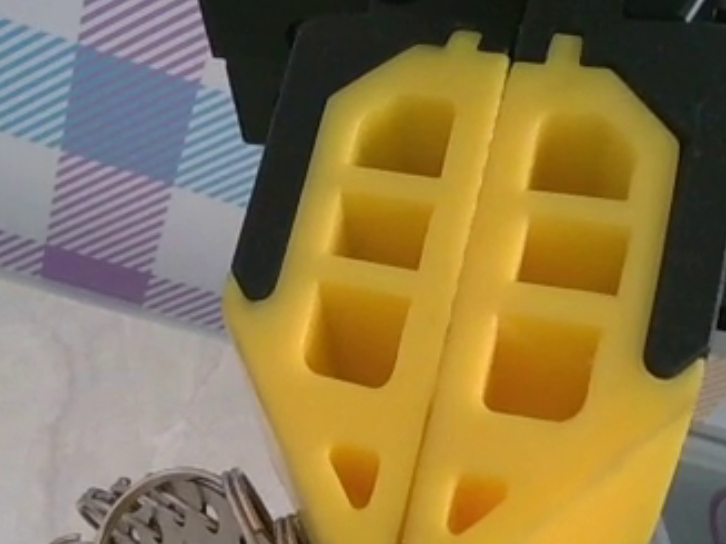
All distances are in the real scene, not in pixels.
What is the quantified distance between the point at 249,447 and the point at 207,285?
0.18 m

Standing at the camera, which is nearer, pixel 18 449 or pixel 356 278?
pixel 356 278

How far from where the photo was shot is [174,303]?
0.75 meters

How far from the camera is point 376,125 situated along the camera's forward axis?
10.0 cm

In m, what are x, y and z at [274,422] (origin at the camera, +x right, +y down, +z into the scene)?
(-0.009, 0.015, 0.088)

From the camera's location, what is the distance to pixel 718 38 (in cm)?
9.5

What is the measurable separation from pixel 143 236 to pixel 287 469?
2.124 ft

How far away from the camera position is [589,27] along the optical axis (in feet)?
0.32

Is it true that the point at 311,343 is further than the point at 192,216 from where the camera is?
No

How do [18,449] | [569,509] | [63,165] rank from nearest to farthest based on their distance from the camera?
[569,509]
[18,449]
[63,165]

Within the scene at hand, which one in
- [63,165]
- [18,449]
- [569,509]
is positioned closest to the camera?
[569,509]

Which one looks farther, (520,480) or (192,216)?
(192,216)

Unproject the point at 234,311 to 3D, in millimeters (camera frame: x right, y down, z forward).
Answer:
(-14, 4, 93)

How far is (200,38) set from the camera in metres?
0.62

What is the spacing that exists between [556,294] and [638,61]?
0.092ft

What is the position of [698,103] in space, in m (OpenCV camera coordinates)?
(0.035, -0.017, 0.093)

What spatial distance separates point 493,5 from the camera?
0.11 meters

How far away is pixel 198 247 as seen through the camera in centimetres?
71.6

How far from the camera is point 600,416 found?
3.22 inches

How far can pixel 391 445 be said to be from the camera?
0.278 ft

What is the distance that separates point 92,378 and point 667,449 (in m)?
0.56

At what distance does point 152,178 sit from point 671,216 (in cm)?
62.7

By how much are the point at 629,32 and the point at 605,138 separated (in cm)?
1.3
